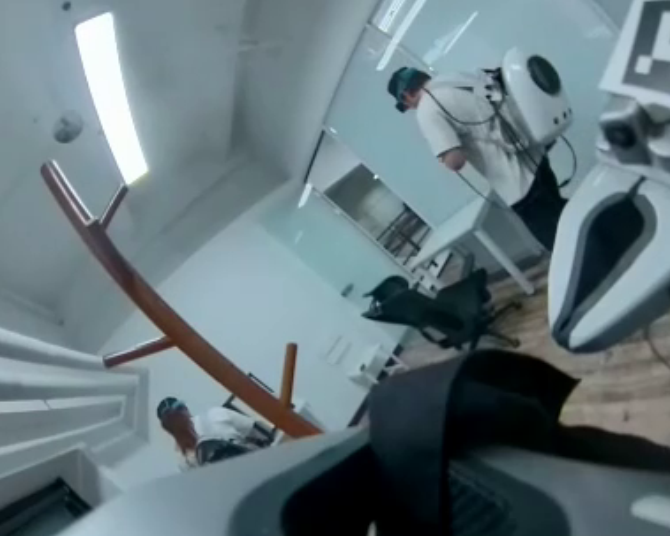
1. Which is the closer of the two, point (464, 121) or point (584, 137)? Format: JSON
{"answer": "point (464, 121)"}
2. Need the farther of point (472, 176) and point (375, 140) from the camera. Format: JSON
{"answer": "point (375, 140)"}
3. Estimate how far from the lens point (322, 372) is. Measure in m. Format: JSON
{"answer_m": 2.74}
